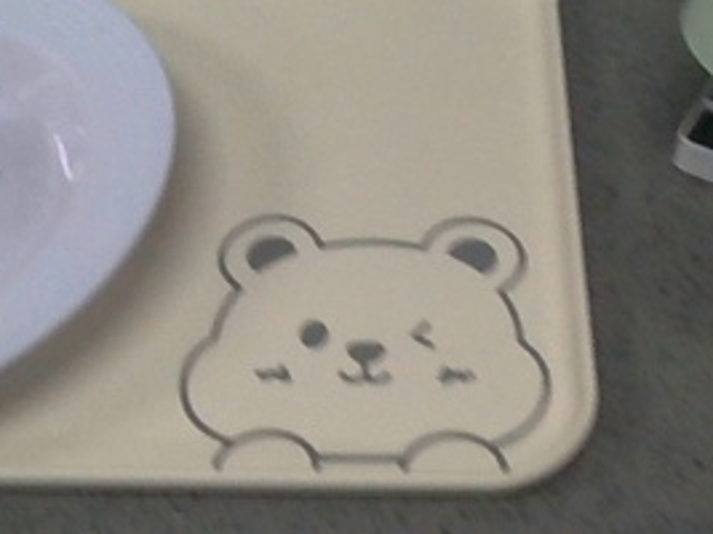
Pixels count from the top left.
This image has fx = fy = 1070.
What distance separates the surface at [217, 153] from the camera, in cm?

The surface at [217, 153] appears at a camera distance of 40.6 cm.

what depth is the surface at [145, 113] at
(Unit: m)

The distance between the lens and the surface at [145, 113] is 0.385 m.

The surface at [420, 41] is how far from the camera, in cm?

The depth of the surface at [420, 41] is 44.9 cm.

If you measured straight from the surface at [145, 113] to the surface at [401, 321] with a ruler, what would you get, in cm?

The surface at [145, 113] and the surface at [401, 321] are 12.0 cm apart.

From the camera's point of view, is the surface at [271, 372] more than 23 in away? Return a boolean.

false

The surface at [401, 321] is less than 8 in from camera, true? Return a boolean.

false

